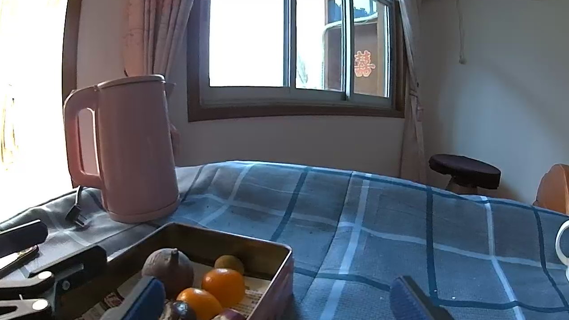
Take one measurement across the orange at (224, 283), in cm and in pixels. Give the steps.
Actual size ≈ 3.8 cm
Edge pixels: (209, 271), (242, 299)
Size in the image = √((242 - 209)² + (299 - 271)²) = 43 px
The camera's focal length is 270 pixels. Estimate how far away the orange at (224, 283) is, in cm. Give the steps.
Depth = focal length · actual size / size in the image = 270 · 3.8 / 43 = 23.9 cm
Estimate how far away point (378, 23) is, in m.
1.88
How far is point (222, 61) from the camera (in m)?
1.23
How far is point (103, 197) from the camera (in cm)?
39.9
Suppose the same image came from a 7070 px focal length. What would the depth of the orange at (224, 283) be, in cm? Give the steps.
Depth = focal length · actual size / size in the image = 7070 · 3.8 / 43 = 624.8 cm
